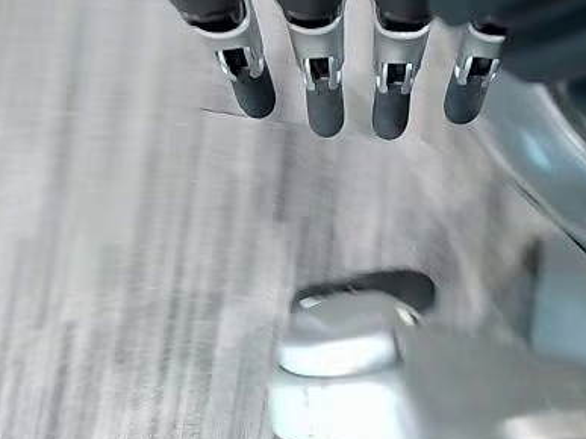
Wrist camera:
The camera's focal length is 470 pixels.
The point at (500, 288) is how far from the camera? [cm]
Around 56.2 cm.
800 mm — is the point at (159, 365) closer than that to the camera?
Yes.
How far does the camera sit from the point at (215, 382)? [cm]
Around 58.1 cm.
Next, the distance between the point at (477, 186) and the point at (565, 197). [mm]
Around 290 mm.
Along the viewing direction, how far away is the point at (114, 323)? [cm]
Around 58.5 cm.
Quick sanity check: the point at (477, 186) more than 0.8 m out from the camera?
No.
